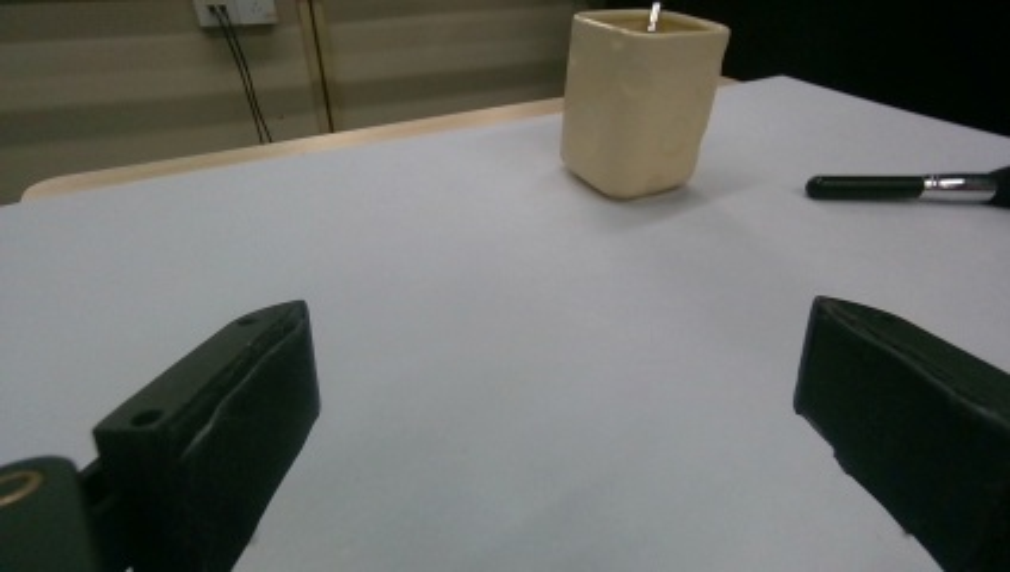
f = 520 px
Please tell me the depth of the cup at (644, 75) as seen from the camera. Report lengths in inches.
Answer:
About 12.0 inches
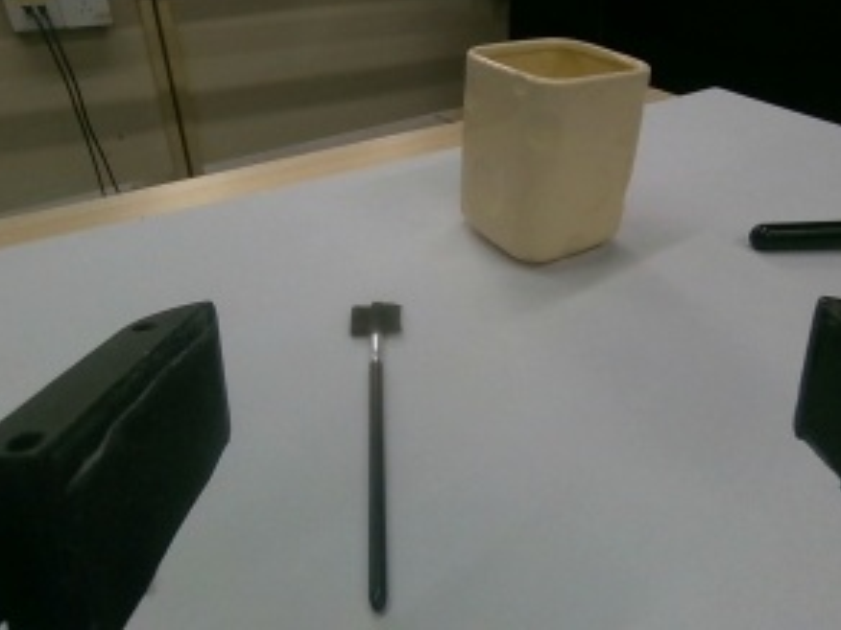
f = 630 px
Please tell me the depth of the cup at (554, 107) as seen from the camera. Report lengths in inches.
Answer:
About 12.1 inches
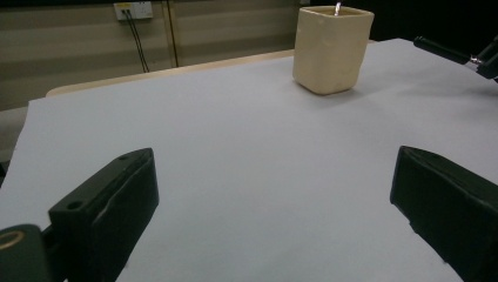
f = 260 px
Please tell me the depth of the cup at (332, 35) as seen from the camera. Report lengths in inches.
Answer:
About 12.7 inches
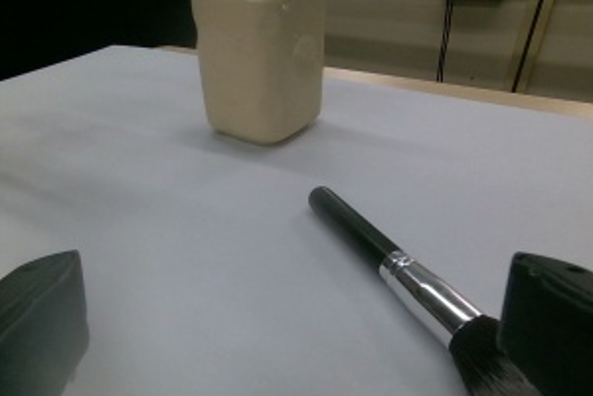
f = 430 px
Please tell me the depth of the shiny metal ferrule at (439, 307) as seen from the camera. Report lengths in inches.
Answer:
About 7.0 inches
